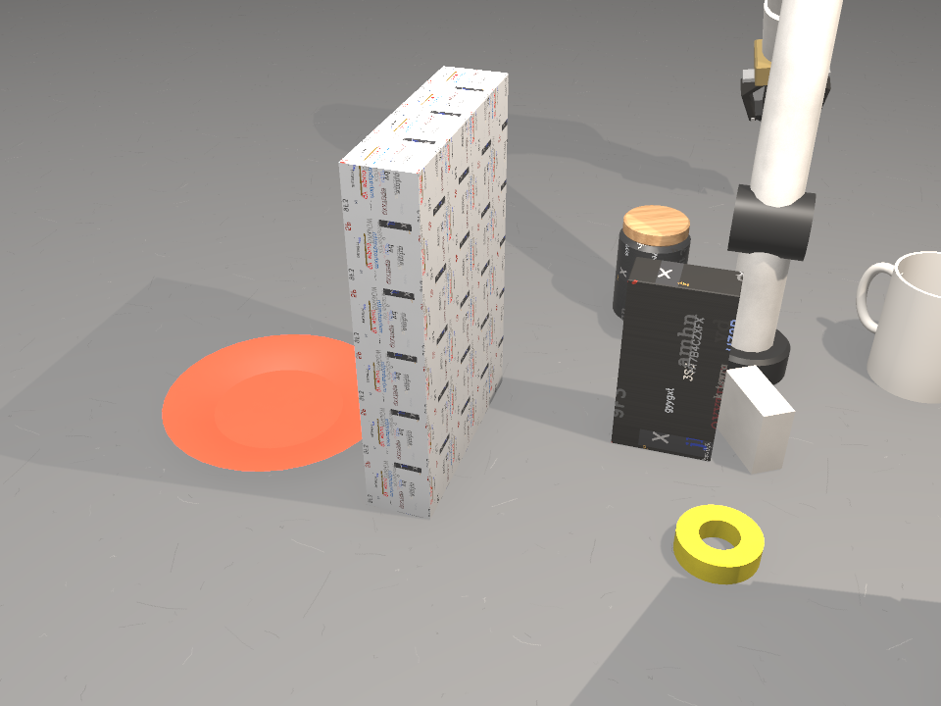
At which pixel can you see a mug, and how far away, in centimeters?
[907,327], 89.4 centimeters

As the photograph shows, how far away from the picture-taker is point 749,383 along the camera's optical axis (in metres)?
0.84

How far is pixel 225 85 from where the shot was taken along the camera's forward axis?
164.0 cm

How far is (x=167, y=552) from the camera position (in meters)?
0.77

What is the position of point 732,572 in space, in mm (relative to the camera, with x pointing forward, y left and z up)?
(730, -196, -164)

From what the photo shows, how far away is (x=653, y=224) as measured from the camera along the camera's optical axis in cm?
97.9

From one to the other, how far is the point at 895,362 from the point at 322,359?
0.55m

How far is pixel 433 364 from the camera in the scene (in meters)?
0.73

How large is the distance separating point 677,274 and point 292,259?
0.53 metres

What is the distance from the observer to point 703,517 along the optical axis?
2.525 ft

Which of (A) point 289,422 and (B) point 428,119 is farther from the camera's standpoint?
(A) point 289,422

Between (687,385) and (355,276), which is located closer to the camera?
(355,276)

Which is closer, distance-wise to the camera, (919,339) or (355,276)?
(355,276)

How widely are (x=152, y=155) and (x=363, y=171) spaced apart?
876 millimetres

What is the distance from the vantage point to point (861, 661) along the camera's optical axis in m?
0.68

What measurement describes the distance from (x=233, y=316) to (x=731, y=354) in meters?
0.52

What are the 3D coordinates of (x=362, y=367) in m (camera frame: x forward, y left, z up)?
(0.727, 0.081, -0.011)

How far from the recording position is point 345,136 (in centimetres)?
145.7
